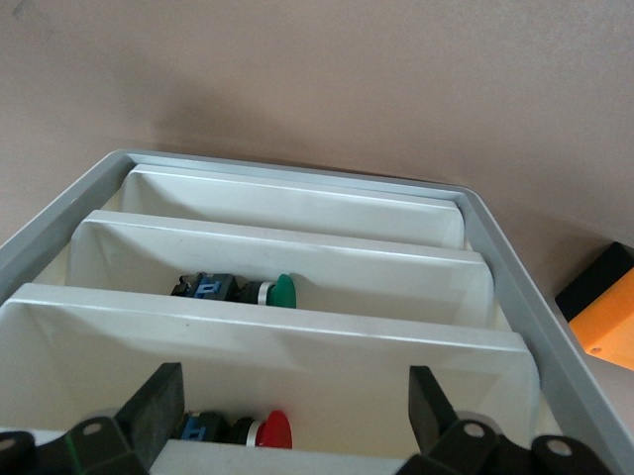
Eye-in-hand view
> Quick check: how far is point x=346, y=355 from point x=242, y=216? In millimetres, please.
159 mm
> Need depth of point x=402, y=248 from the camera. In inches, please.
9.5 in
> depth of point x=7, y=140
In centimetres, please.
31.4 cm
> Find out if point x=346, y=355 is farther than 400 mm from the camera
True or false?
false
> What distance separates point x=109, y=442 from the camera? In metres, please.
0.098 m
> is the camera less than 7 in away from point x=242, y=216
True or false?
false
